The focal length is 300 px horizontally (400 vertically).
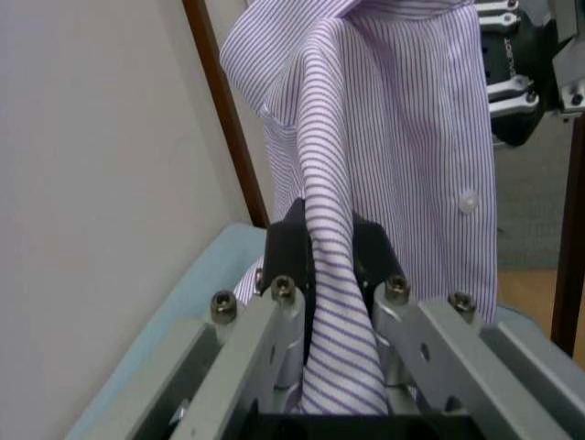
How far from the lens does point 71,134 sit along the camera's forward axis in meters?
0.49

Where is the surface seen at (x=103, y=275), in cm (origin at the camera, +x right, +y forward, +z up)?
(-33.8, 52.4, -7.4)

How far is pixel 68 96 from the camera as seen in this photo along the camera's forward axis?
0.49 meters

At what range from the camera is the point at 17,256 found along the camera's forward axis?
1.379ft

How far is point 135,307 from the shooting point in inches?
22.56

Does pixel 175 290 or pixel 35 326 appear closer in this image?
pixel 35 326

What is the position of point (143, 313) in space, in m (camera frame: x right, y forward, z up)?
(-0.298, 0.586, -0.140)

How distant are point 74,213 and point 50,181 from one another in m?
0.05

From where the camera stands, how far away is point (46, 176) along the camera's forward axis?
456 millimetres

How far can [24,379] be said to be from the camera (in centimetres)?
41.9

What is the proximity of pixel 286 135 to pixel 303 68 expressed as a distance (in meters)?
0.03

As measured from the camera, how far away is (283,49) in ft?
0.59

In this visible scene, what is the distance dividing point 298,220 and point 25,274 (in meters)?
0.50

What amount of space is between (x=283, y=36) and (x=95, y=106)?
50.0cm

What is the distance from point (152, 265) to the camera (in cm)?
61.1

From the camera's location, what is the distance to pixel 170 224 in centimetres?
65.8

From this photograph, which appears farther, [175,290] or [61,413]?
[175,290]

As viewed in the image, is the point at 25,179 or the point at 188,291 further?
the point at 188,291

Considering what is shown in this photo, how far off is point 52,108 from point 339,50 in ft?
1.70

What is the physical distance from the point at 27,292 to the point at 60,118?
0.21m

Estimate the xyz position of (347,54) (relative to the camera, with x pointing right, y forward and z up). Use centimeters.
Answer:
(3.0, 16.5, 6.9)
